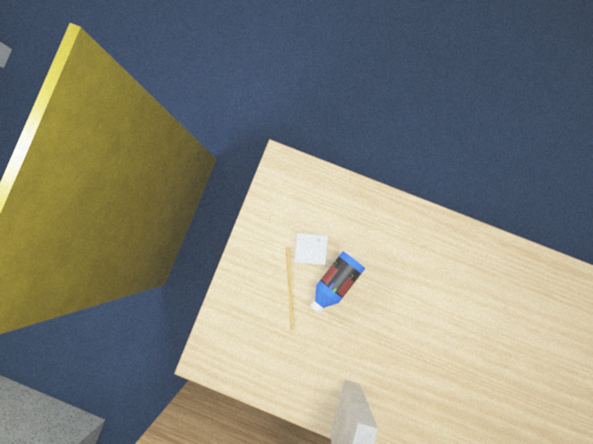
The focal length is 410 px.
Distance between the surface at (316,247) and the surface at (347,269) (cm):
8.8
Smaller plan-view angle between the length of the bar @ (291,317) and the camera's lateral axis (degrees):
87
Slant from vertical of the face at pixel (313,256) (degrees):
90
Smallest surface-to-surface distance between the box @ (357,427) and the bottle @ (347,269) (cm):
15.8
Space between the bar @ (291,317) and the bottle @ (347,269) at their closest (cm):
4.4
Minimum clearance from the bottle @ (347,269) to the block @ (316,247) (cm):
1.2
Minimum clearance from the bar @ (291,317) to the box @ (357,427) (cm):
15.5
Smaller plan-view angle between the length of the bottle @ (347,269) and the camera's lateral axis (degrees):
52
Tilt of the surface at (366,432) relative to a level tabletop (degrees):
0
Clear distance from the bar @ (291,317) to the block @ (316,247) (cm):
0.9
